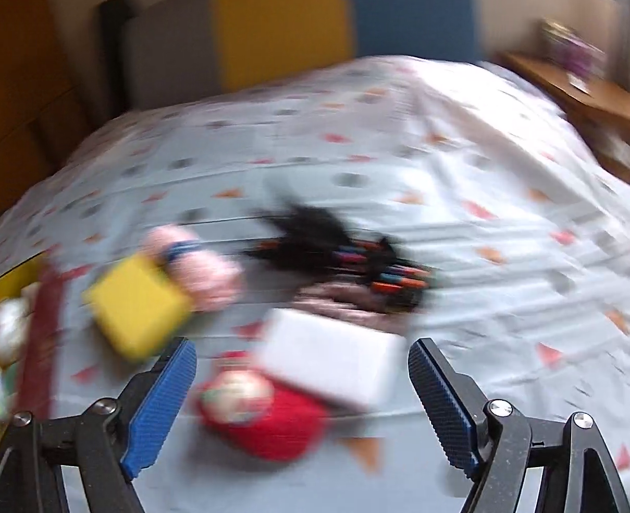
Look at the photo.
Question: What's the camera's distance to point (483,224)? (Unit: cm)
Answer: 31.2 cm

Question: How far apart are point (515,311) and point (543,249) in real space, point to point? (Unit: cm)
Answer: 9.3 cm

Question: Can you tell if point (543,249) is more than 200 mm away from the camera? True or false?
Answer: True

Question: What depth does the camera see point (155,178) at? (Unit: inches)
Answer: 18.6 in

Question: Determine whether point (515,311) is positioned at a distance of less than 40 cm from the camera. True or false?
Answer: True

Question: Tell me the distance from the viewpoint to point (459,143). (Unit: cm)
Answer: 40.3 cm

